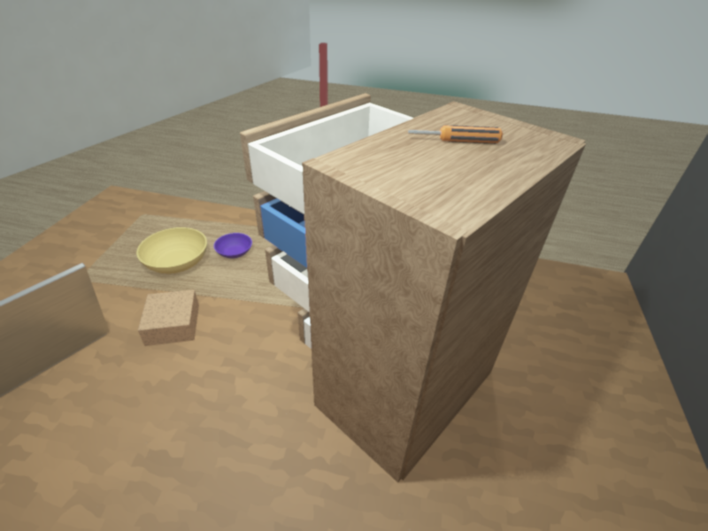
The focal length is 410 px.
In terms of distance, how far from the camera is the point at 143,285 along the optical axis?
907 millimetres

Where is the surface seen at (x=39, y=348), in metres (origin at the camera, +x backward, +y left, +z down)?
(-0.680, 0.523, 0.138)

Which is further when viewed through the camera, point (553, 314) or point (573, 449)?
point (553, 314)

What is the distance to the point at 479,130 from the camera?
452mm

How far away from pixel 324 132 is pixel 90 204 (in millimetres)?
894

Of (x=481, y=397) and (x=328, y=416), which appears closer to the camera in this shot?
(x=328, y=416)

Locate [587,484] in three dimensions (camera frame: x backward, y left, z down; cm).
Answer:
(-61.2, -34.9, 32.8)

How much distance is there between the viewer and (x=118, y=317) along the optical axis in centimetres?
83.4

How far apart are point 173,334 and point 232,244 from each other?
0.309 metres

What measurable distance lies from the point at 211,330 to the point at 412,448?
18.26 inches

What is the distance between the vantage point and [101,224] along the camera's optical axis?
108.0 centimetres

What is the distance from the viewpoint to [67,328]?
0.701 meters

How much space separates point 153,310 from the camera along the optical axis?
2.590ft

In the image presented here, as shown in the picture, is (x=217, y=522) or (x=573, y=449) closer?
(x=217, y=522)

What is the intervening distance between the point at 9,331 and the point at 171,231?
43.3 cm

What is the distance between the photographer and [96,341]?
2.576 ft

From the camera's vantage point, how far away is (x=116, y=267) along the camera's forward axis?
94.9 cm
